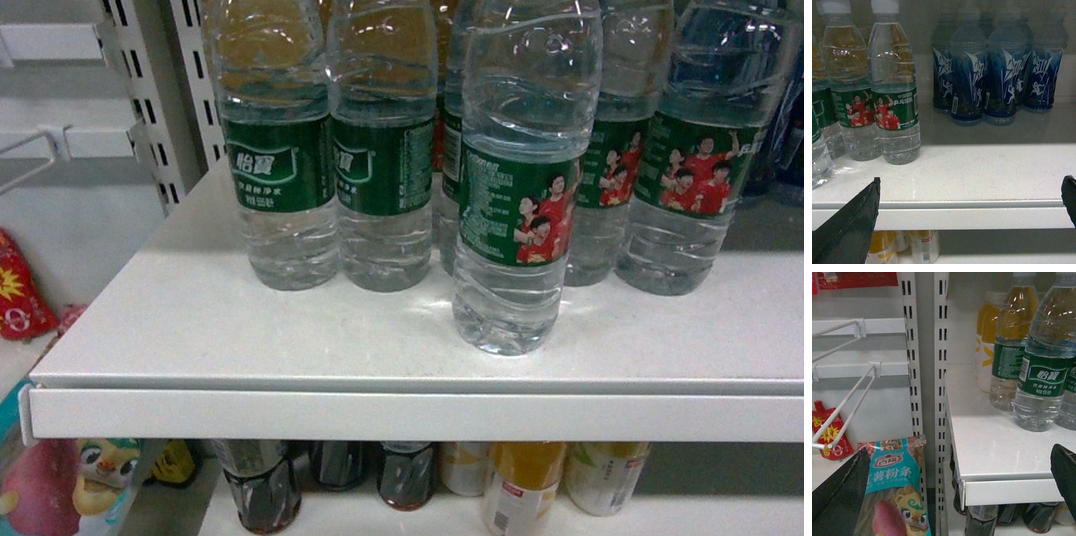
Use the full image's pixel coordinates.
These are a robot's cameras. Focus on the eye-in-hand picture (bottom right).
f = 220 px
does the tool need to go right to center on the snack packet at x=892, y=491
Return a boolean. false
From the fingertips, how far forward (along the gripper axis) is the snack packet at x=892, y=491? Use cm. 24.6 centimetres
in gripper frame, up/down to the snack packet at x=892, y=491? Use cm. 32.5 centimetres down
